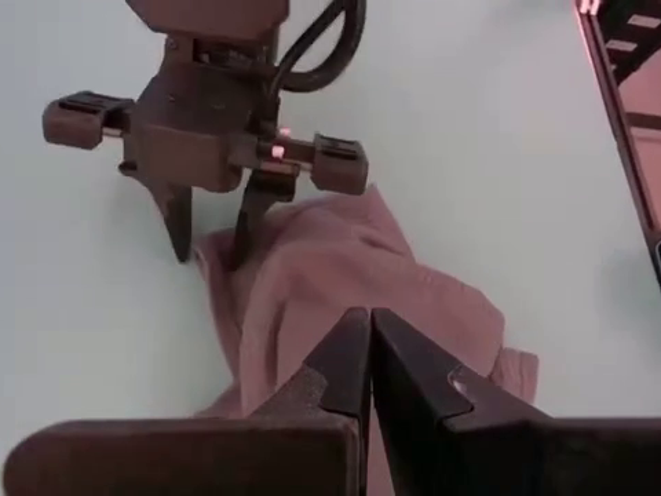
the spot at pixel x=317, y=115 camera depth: 15 inches
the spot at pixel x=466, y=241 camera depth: 14 inches
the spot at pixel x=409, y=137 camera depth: 16 inches
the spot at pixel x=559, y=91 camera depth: 18 inches
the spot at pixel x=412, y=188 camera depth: 15 inches
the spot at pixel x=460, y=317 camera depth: 12 inches
